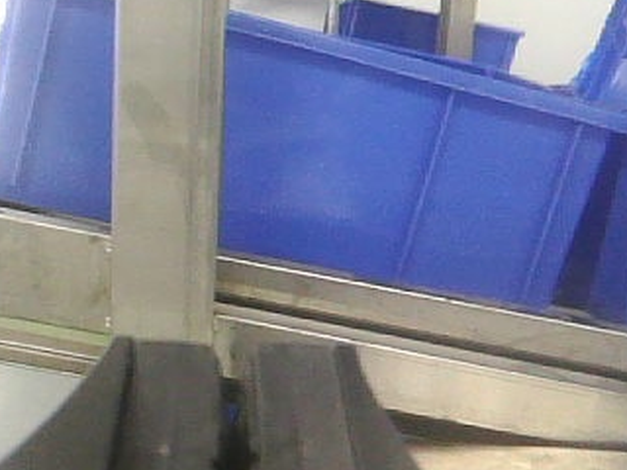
the point at [437, 44] camera range	59 inches.
depth of the point at [324, 302]	25 inches.
depth offset the point at [345, 304] relative to the point at [271, 465]	22 inches.
distance between the point at [394, 234] and the point at [392, 433]	24 inches.
depth at the point at [394, 234]	28 inches.
camera range to the point at [392, 433]	4 inches.
depth at the point at [404, 306]	26 inches.
Euclidean the point at [345, 304]–the point at [437, 44]	37 inches.
